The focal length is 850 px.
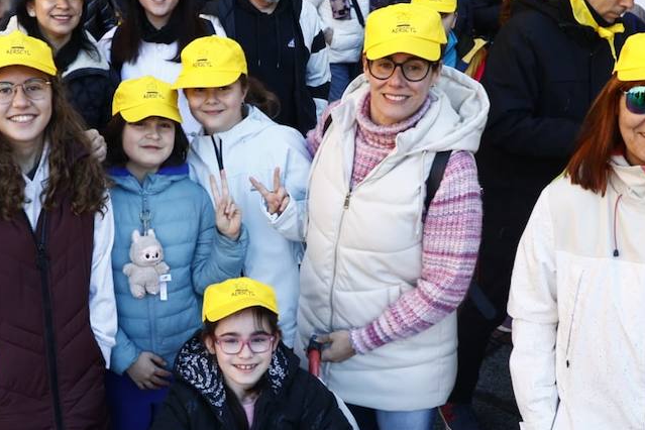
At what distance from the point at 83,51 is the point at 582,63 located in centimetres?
216

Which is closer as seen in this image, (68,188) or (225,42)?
(68,188)

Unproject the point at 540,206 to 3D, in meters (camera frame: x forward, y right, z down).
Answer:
(2.42, 0.59, -0.02)

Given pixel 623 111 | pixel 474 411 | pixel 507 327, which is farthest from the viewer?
pixel 507 327

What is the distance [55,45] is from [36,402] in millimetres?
1940

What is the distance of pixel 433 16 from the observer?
268cm

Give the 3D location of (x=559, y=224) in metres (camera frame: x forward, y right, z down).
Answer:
(2.37, 0.63, 0.03)

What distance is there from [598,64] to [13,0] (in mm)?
3180

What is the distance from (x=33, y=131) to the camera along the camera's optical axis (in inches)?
97.3

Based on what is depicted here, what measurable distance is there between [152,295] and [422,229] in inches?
35.3

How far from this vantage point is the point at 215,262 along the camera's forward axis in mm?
2794

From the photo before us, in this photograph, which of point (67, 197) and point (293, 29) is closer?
point (67, 197)

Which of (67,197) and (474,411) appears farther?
(474,411)

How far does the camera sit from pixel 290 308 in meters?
2.98

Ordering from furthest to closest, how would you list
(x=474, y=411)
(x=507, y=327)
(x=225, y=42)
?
(x=507, y=327) → (x=474, y=411) → (x=225, y=42)

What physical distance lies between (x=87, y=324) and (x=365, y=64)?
1.19 meters

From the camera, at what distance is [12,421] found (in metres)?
2.46

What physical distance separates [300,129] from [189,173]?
2.11 meters

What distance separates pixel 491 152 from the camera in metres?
3.83

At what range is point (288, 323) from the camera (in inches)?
116

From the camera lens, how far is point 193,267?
2824 millimetres

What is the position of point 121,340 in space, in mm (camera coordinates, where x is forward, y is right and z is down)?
(2755, -668, 418)

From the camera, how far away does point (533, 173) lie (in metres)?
3.70
